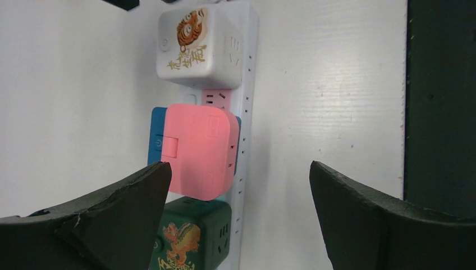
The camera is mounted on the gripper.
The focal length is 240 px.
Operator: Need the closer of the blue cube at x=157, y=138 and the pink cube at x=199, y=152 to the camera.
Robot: pink cube
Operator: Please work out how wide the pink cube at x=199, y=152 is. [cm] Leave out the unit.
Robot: 5.5
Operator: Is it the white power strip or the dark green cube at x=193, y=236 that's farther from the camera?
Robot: white power strip
